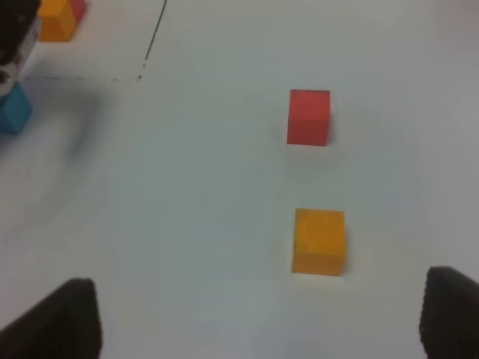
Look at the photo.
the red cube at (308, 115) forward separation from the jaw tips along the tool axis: 0.328 m.
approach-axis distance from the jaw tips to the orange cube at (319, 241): 0.209 m.
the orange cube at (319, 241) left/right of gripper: Right.
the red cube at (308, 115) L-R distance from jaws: 0.073 m to the right.
